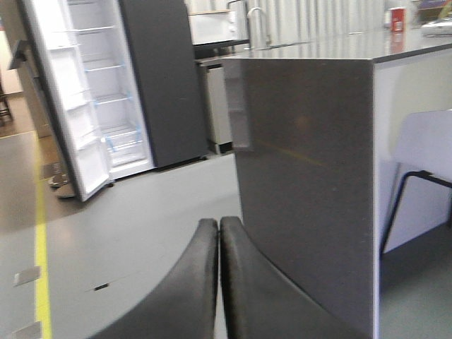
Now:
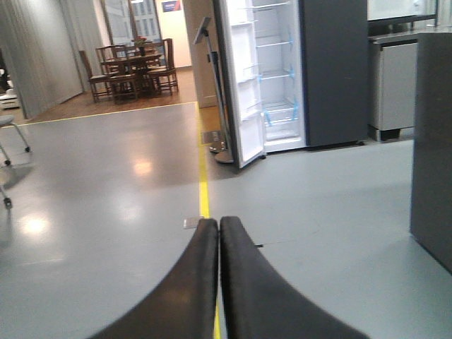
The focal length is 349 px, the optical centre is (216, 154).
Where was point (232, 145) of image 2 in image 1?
[71, 177]
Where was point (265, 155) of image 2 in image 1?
[113, 182]
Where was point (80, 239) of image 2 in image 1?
out of view
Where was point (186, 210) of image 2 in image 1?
[18, 262]
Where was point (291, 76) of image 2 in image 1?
[129, 99]
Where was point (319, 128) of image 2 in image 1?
[163, 148]
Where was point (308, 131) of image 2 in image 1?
[154, 152]
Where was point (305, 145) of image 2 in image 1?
[153, 166]
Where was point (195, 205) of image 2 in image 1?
[30, 253]
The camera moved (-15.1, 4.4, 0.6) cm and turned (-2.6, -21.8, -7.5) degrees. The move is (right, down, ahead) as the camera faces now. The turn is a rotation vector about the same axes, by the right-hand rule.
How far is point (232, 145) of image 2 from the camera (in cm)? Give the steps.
Match in image 1: (71, 177)
Lens distortion: small
Without the rotation = (71, 177) rotated by (2.6, 21.8, 7.5) degrees = (211, 151)
Parallax in x = 211 - 232 = -21 px
Pixels from centre = 211 - 216 = -5 px
Depth = (focal length × move right - pixels from centre × move ahead) / parallax = (349 × (-15.1) - (-5) × 0.6) / (-21) = (-5269.9 - (-3)) / (-21) = -5266.9 / (-21) = 250.8 cm
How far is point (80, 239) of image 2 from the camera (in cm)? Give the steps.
Match in image 1: out of view, so can't triangulate
Depth by eye ≈ 203.5 cm
